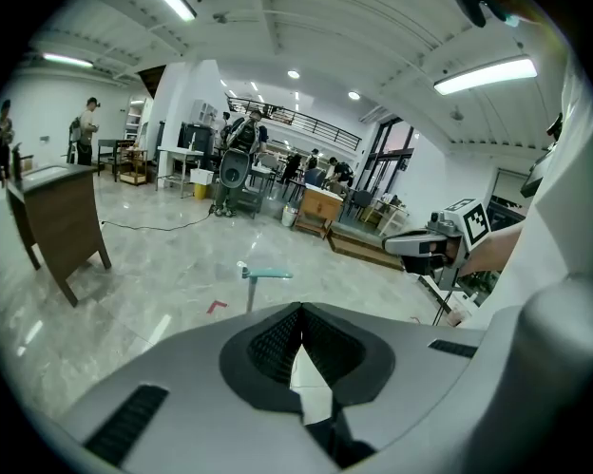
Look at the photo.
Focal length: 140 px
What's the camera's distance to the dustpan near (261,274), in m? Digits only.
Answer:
0.327
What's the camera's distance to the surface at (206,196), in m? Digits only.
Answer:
2.361
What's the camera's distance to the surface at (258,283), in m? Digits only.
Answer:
1.176
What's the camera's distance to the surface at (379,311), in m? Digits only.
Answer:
1.286
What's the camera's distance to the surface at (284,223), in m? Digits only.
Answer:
2.451
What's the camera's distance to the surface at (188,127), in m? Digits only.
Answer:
2.059
